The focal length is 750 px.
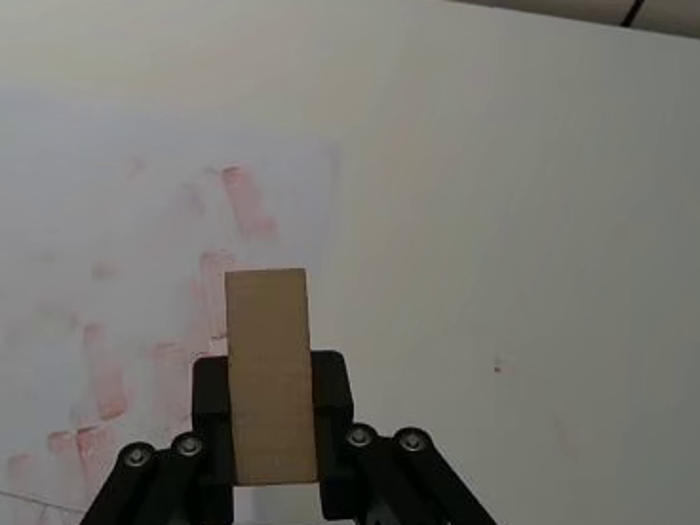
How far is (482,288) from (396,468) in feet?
0.660

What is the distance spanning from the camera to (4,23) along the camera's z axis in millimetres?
378

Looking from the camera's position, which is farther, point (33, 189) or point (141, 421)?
point (33, 189)

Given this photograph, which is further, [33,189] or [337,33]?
[337,33]

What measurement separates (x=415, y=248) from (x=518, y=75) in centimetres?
11.8

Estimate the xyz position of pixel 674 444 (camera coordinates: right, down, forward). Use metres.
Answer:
(0.128, 0.071, 0.327)

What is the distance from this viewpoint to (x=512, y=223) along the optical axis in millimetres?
361

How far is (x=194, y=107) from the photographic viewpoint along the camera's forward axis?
1.208 feet

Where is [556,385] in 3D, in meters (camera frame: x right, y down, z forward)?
(0.084, 0.050, 0.331)

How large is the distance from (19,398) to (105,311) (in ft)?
0.163

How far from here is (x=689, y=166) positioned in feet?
1.261

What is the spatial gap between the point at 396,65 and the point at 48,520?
26.9cm

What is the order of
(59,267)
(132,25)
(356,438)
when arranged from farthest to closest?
(132,25) > (59,267) > (356,438)

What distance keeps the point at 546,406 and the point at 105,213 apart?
20.9cm

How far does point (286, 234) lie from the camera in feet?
1.131

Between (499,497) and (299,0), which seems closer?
(499,497)

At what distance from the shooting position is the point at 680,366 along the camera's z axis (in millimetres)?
342

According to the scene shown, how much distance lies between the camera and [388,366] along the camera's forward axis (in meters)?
0.326

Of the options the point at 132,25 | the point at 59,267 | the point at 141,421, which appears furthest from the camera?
the point at 132,25

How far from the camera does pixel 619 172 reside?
1.244 ft

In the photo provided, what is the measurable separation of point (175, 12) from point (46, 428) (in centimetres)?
22.9

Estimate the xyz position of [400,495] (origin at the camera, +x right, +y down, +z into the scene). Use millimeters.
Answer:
(9, 43, 147)

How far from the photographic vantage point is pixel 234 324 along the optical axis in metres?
0.166
